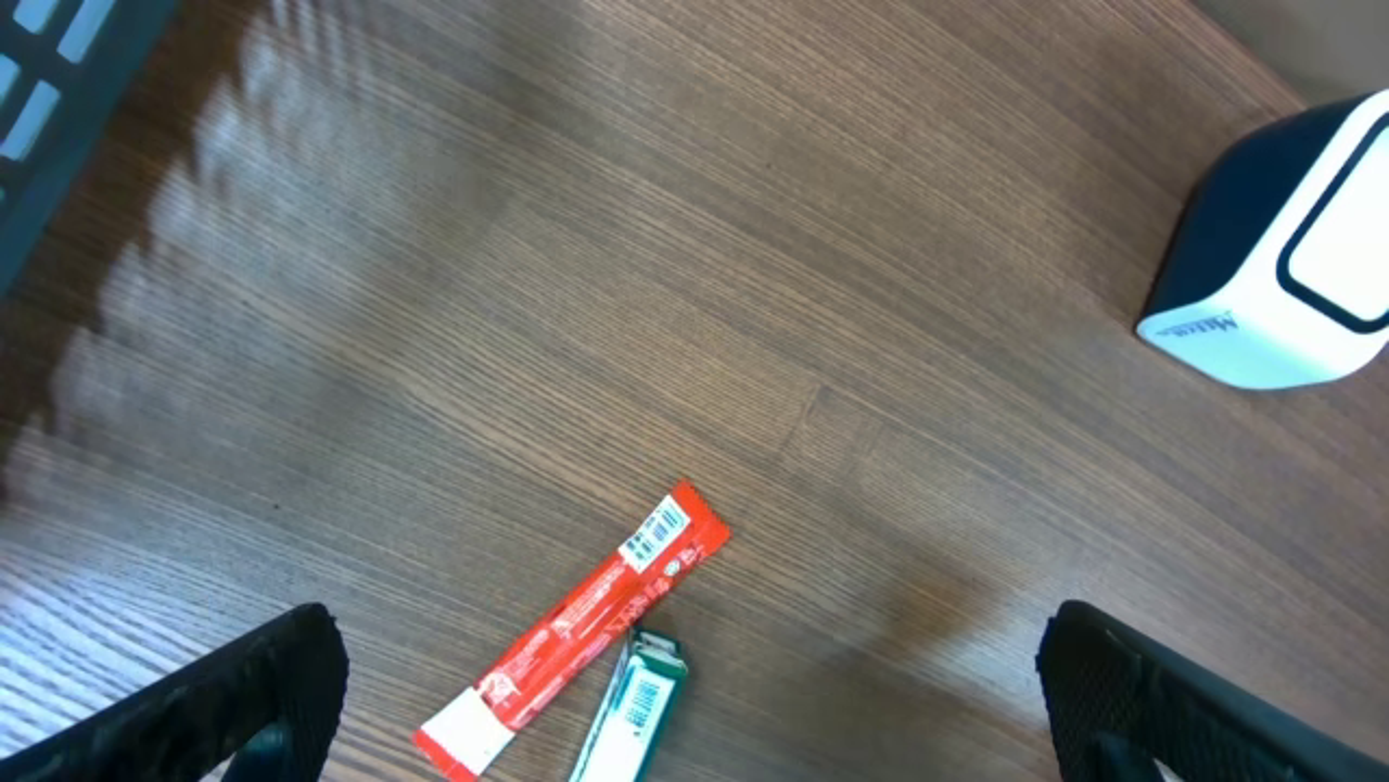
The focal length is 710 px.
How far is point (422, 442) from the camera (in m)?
0.30
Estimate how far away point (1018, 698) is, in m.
0.36
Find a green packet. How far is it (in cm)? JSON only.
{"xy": [647, 674], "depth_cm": 28.1}
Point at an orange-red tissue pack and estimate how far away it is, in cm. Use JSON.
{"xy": [465, 735], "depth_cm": 29.7}
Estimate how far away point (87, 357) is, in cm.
27.0
